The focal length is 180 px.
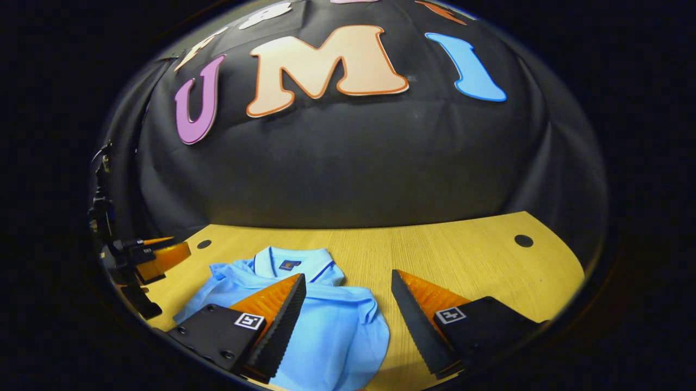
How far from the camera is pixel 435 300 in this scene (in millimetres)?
84

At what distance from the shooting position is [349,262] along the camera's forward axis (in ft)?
0.997

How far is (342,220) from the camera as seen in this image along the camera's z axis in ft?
1.362

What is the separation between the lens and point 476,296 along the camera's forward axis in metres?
0.162

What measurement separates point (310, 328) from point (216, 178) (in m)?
0.487

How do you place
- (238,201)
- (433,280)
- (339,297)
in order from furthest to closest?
(238,201), (433,280), (339,297)

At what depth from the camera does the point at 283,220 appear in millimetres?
438

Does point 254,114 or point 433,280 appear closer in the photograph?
point 433,280

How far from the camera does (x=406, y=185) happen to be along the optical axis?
35.8 centimetres

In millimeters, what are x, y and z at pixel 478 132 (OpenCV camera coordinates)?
(297, -176, 277)

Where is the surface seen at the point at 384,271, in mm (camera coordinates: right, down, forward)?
(63, 136, 268)

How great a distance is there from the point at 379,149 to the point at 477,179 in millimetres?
250

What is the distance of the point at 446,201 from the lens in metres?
0.361

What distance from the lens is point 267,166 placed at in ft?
1.219

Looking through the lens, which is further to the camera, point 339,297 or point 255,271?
point 255,271

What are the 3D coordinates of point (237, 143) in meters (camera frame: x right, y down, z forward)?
(-0.277, -0.163, 0.349)

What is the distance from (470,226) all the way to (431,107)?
12.73 inches

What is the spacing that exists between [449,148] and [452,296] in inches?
13.13

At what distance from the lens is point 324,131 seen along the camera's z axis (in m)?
0.327

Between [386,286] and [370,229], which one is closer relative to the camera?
[386,286]

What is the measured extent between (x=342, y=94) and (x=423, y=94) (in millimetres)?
169

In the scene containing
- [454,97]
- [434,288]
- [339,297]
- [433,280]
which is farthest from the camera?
[454,97]

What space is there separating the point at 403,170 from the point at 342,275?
25.9cm
